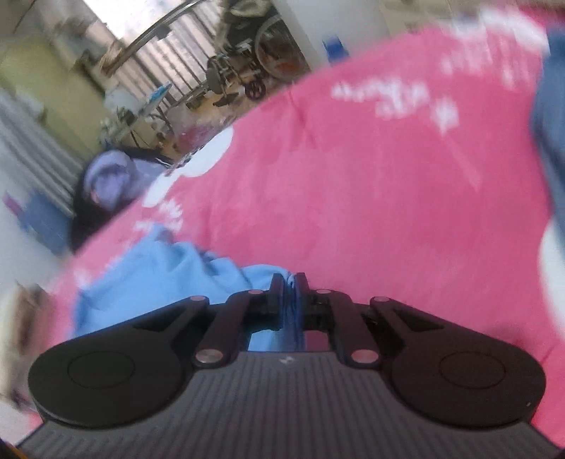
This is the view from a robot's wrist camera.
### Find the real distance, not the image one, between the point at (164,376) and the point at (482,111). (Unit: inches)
12 inches

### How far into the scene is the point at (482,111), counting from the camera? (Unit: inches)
7 inches

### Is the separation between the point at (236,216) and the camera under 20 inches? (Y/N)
Y

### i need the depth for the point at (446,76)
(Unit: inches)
9 inches

